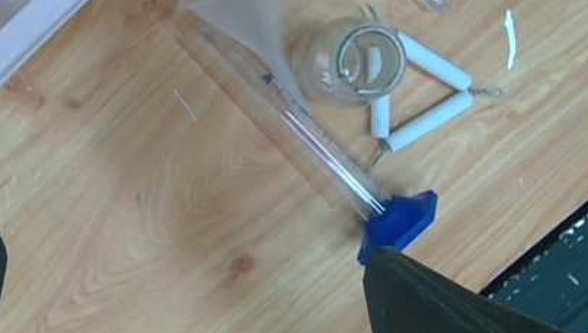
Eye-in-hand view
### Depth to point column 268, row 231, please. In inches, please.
Approximately 15.3 inches.

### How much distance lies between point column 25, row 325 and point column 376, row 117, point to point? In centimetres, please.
Estimated: 24.9 centimetres.

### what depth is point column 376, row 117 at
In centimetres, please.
About 38.1 centimetres from the camera.

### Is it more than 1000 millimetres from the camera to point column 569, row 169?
No.

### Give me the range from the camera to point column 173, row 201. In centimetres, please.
The camera is 37.4 centimetres from point column 173, row 201.

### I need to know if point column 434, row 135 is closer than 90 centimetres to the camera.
Yes.

